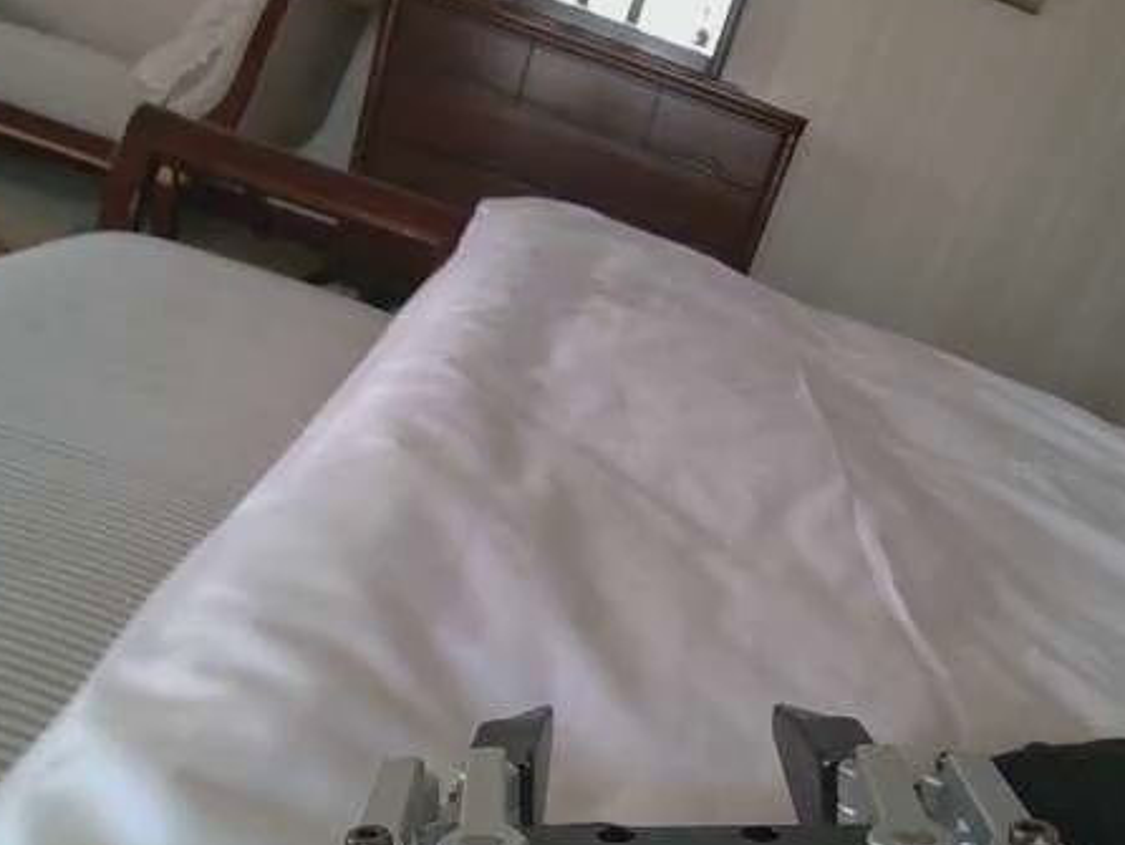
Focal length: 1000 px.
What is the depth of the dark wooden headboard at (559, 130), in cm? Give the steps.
True size: about 112.3 cm
Opposite edges: (375, 69), (772, 201)
Size in the image = sqrt((772 - 375)^2 + (201 - 69)^2) = 418 px
Depth = focal length * true size / size in the image = 1000 * 112.3 / 418 = 268.7 cm
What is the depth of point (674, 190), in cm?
274.2
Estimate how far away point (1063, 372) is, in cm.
341.4
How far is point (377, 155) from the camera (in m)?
2.691
